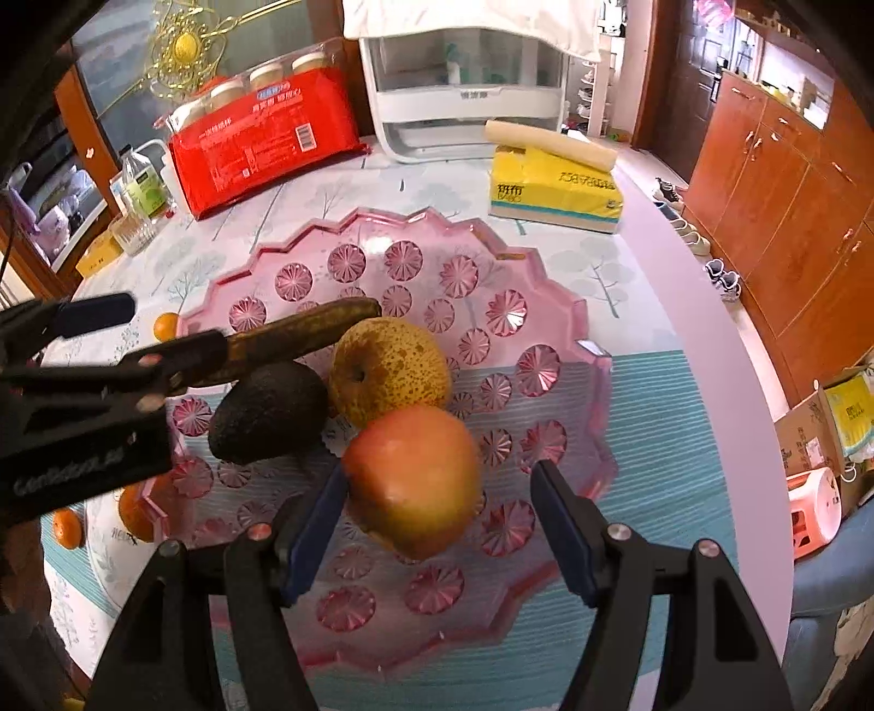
Query: What would you say the width of the apple is, in millimeters? Leave out the unit.
Result: 55
Query: Straight-line distance, the tray at column 383, row 646 to the apple at column 415, row 476, in millimeters? Leave out the unit.
Result: 74
Query: What's the depth of the tray in this frame, in millimeters? Leave out the unit.
Result: 98
